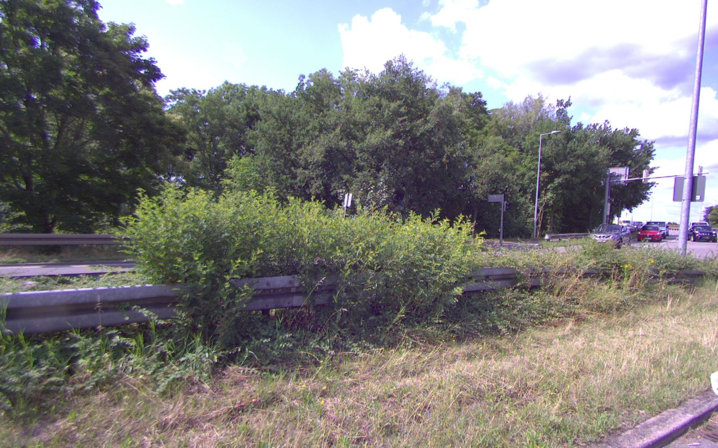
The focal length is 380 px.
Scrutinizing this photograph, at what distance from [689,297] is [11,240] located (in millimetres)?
16406

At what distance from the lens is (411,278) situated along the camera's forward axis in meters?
4.13

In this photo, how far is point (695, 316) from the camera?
563 centimetres

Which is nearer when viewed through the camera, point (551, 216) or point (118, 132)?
point (118, 132)

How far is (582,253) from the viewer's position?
6504 mm

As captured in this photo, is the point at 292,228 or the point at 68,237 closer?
the point at 292,228

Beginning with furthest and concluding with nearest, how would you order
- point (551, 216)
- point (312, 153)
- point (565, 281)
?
point (551, 216), point (312, 153), point (565, 281)

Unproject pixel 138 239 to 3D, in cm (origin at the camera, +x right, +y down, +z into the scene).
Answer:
(-180, 12, 311)

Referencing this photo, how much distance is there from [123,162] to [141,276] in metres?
13.4

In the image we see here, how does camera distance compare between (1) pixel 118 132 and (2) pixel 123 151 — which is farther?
(2) pixel 123 151

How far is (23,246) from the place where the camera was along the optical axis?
12288 mm

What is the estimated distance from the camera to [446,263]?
14.0 feet

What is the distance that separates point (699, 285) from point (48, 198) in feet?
65.1

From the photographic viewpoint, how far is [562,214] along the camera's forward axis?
43598 millimetres

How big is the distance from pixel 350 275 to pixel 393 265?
498 millimetres

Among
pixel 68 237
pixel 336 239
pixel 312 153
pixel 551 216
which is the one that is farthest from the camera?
pixel 551 216

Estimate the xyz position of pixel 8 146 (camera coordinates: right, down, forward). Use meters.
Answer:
(-11.41, -2.41, 12.45)

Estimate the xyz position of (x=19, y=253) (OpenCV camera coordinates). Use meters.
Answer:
(-9.92, 0.85, 11.17)

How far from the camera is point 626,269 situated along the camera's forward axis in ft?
21.0

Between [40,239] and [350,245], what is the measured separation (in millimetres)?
11828

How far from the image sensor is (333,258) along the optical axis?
389cm

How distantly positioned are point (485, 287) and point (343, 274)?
2286mm

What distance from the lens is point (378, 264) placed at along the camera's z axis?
3928 mm
